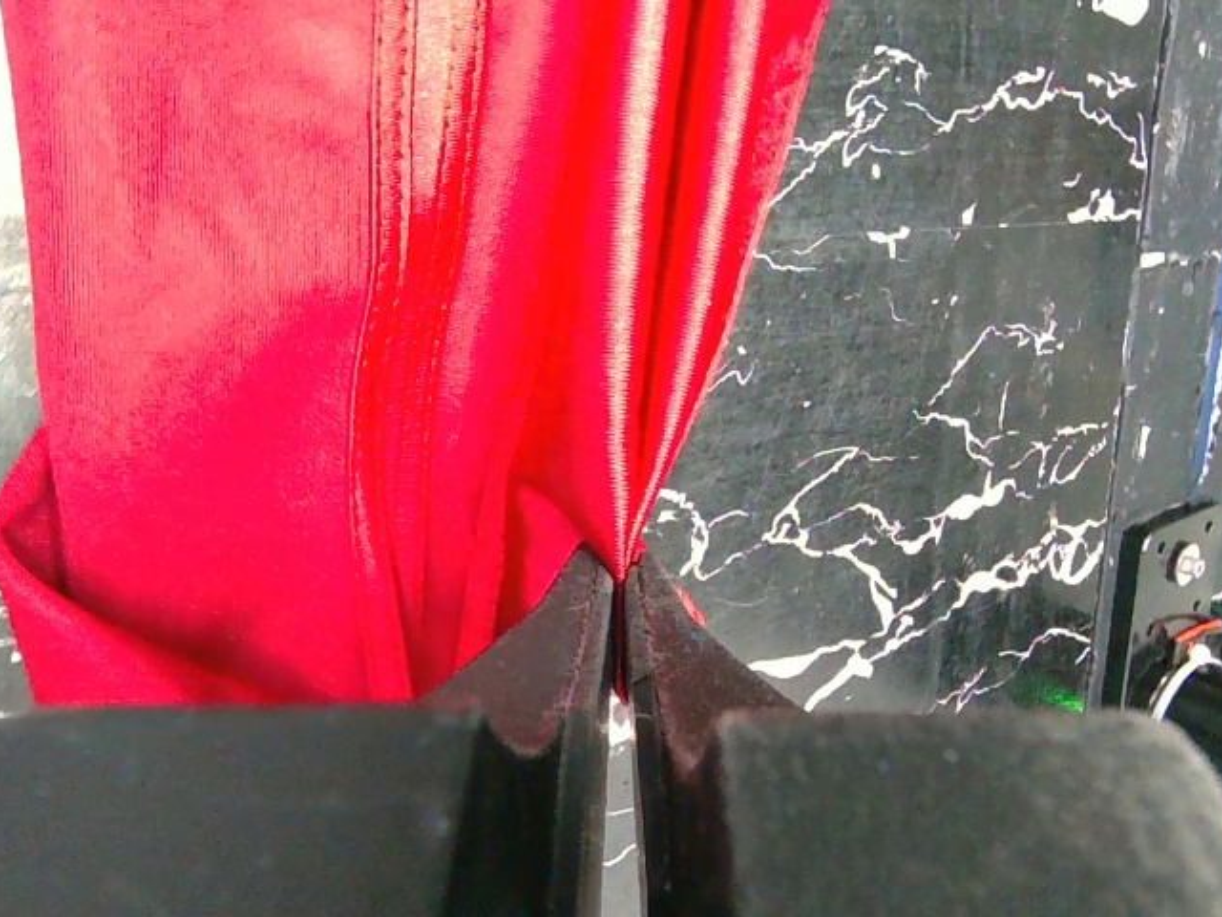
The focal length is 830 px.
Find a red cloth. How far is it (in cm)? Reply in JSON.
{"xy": [394, 211], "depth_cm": 15.5}
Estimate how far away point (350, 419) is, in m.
0.159
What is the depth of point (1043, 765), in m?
0.032
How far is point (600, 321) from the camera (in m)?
0.132
